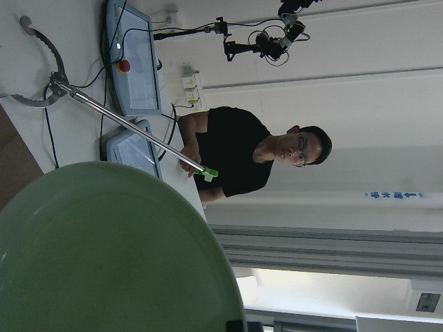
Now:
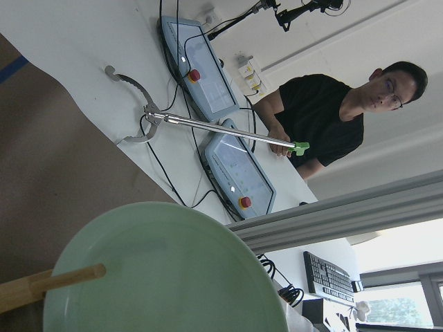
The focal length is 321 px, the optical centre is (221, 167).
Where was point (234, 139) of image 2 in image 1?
[144, 142]
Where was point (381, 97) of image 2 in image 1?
[291, 151]
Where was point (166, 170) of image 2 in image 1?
[55, 146]
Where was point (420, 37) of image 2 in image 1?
[340, 113]
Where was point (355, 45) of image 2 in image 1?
[288, 99]
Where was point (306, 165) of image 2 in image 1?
[210, 190]
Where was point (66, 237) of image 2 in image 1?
out of view
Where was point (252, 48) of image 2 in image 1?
[200, 64]
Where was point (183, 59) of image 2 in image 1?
[118, 46]
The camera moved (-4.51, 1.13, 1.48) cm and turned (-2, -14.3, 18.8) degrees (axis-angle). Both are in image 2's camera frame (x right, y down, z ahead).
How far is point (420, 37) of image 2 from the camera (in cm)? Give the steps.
Same point in image 1: (340, 113)
Lens distortion: small
Corrected for the turn = (340, 113) rotated by (2, 14.3, -18.8) degrees = (412, 39)
Shift in x = 412 - 420 = -8 px, too small to triangulate
Estimated depth ≈ 202.7 cm
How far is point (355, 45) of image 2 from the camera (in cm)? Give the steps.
Same point in image 1: (288, 99)
Lens distortion: small
Corrected for the turn = (288, 99) rotated by (2, 14.3, -18.8) degrees = (347, 48)
Shift in x = 347 - 355 = -8 px, too small to triangulate
Estimated depth ≈ 214.2 cm
